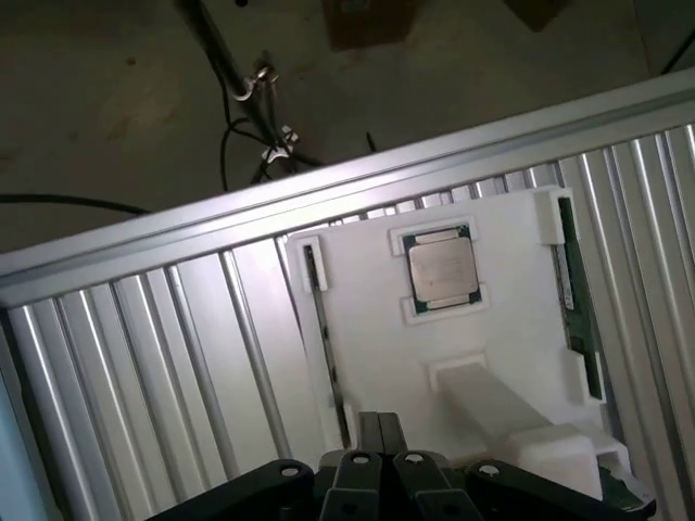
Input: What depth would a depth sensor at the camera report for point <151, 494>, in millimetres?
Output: 298 mm
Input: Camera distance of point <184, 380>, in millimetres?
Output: 298 mm
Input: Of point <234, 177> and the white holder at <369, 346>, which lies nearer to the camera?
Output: the white holder at <369, 346>
